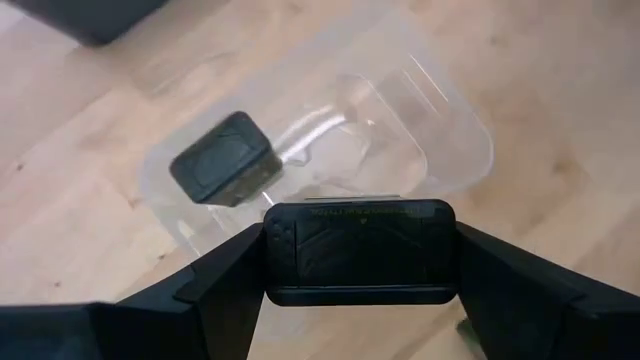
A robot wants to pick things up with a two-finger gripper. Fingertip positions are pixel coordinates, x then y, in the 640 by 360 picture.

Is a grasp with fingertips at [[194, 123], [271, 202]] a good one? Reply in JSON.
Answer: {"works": true}

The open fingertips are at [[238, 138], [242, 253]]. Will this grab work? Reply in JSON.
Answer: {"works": false, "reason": "finger_hits_object"}

